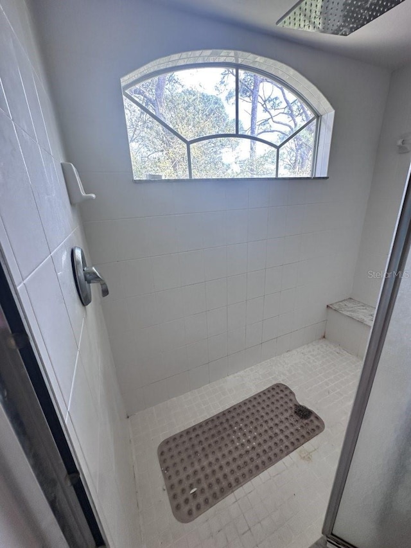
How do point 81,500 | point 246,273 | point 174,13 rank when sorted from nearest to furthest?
1. point 81,500
2. point 174,13
3. point 246,273

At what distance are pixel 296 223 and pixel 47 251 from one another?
5.19 feet

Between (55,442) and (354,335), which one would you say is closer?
(55,442)

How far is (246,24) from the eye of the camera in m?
1.12

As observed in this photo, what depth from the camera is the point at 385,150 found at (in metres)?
1.75

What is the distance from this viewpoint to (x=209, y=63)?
1271 millimetres

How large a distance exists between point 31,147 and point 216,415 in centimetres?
166

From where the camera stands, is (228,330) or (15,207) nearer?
(15,207)

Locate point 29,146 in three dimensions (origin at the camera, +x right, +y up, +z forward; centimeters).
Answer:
(-37, 27, 47)

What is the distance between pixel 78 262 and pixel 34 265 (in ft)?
1.09

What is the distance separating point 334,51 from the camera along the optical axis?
1396mm

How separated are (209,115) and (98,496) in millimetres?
1705

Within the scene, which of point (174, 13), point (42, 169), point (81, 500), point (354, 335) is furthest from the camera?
point (354, 335)

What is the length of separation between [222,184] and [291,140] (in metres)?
0.72

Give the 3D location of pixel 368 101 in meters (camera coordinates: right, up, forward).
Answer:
(1.20, 1.27, 1.62)

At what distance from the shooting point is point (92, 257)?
117cm

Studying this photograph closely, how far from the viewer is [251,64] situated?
1335 millimetres

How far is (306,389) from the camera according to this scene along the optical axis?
1660 millimetres

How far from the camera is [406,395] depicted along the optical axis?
56 centimetres

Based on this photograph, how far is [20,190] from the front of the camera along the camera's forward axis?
0.37 metres

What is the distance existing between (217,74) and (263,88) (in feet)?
1.09

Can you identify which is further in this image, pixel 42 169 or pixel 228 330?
pixel 228 330

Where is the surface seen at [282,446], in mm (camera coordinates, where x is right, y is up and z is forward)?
(453, -1011, 1288)
